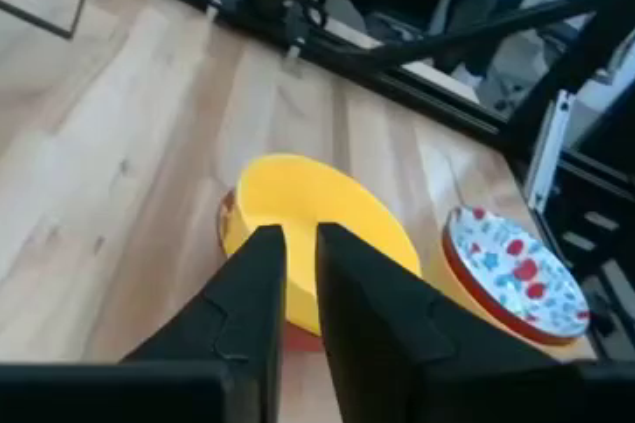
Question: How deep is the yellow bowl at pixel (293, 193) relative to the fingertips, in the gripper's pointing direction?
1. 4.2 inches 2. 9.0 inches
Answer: 2. 9.0 inches

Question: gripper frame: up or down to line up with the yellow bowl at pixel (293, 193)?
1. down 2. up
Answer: 1. down

